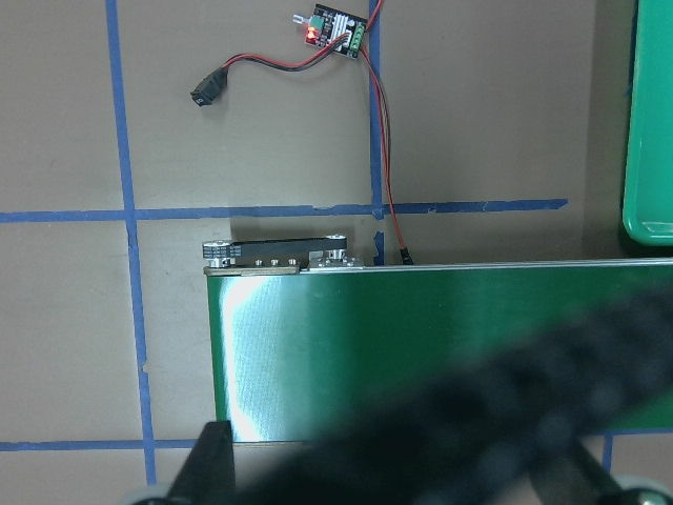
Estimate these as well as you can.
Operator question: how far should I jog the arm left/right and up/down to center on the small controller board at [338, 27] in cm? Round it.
Left by 2 cm, up by 23 cm.

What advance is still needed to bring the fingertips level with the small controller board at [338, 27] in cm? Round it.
About 31 cm.

